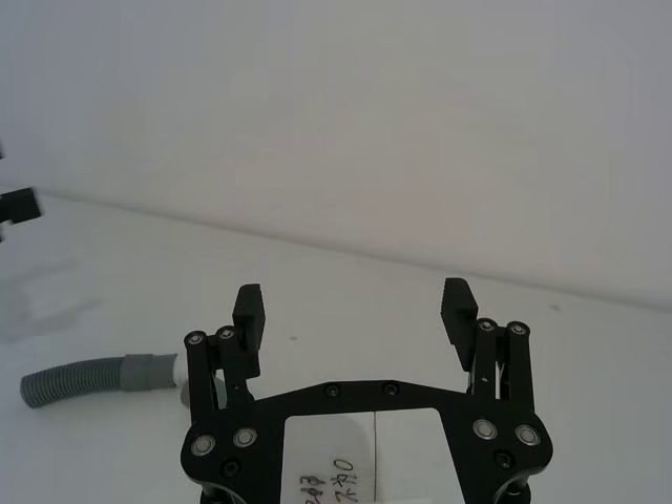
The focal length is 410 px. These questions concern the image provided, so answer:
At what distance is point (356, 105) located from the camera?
15.35 inches

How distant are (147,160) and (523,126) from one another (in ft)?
1.35

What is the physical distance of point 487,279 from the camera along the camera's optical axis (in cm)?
43.9

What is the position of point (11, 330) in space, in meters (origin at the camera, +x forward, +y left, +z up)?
(0.347, 0.278, -0.067)

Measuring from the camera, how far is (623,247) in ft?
1.30

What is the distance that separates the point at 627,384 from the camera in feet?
1.08

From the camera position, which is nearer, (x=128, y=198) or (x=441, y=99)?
(x=441, y=99)

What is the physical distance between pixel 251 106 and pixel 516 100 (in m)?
0.25

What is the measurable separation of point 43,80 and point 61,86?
2.0 centimetres

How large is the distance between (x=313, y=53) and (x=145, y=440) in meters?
0.34

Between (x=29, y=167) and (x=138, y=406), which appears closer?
(x=138, y=406)

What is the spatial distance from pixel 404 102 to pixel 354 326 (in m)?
0.21

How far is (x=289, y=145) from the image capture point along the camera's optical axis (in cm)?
43.2

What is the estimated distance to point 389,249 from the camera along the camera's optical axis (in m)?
0.46

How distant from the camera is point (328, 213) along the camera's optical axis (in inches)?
18.24

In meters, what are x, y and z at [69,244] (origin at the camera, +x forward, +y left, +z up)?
(0.457, 0.300, 0.009)

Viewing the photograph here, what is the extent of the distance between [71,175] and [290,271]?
31.9cm

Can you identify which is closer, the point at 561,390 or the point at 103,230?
the point at 561,390

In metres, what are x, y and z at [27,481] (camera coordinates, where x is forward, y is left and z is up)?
(0.246, 0.186, -0.138)

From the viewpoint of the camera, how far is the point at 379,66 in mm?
367

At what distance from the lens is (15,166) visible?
52.8 cm
